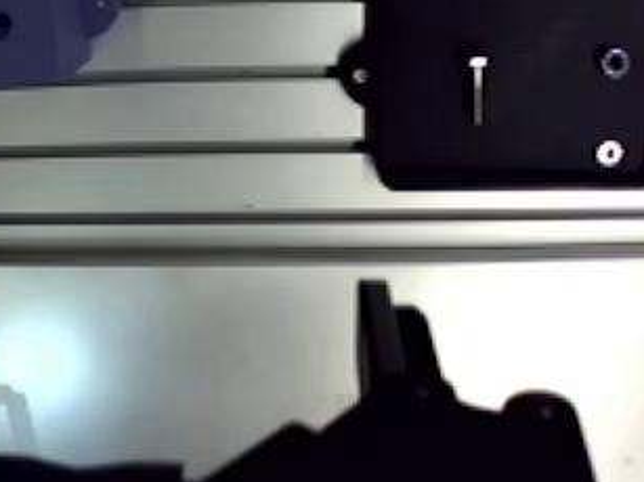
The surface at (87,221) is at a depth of 551mm.
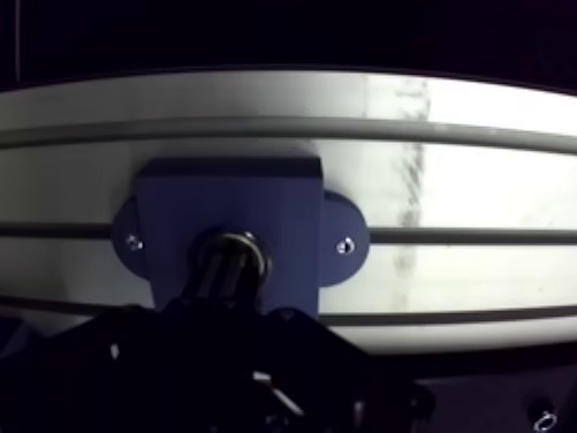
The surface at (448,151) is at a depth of 182mm.
